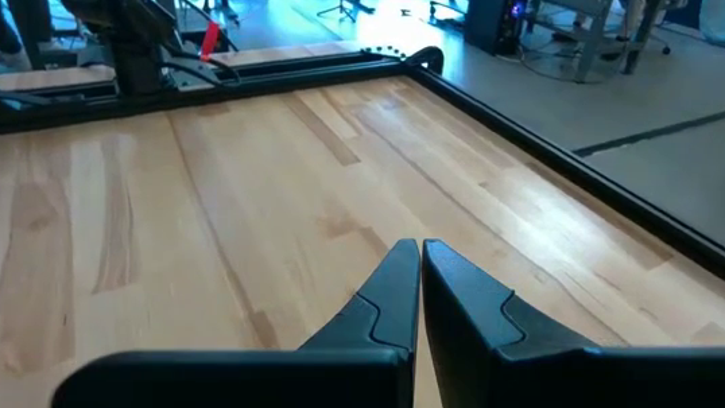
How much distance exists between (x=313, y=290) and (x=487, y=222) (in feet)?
0.553

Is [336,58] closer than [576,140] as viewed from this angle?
Yes

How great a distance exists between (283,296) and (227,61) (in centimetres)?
44.3

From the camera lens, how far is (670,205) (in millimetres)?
1827

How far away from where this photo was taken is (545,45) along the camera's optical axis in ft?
11.041

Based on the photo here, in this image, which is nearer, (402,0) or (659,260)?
(659,260)

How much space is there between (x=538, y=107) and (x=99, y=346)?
270.4cm

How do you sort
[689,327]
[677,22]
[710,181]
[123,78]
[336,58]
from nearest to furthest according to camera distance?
[689,327], [123,78], [336,58], [710,181], [677,22]

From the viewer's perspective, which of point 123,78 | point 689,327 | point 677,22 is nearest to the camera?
point 689,327

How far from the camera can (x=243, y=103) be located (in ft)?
1.854

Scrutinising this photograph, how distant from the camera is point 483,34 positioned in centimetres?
329.8

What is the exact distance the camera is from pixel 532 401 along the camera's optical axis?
0.161 ft

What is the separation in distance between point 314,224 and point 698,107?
3.275 meters

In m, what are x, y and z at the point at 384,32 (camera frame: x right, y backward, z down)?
(0.181, -3.448, -1.370)

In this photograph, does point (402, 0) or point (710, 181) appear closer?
point (710, 181)

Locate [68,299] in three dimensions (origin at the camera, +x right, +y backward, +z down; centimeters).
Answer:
(-19.8, -30.7, 6.4)

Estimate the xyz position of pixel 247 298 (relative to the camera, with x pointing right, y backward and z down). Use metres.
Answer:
(-0.080, -0.314, 0.066)

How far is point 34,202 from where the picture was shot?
388 millimetres

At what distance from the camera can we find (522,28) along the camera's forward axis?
3268mm

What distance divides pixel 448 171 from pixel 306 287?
0.681 feet

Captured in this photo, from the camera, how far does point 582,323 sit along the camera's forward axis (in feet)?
1.000

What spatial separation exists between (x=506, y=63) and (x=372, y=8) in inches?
60.23

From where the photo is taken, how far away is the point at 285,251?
35.2cm
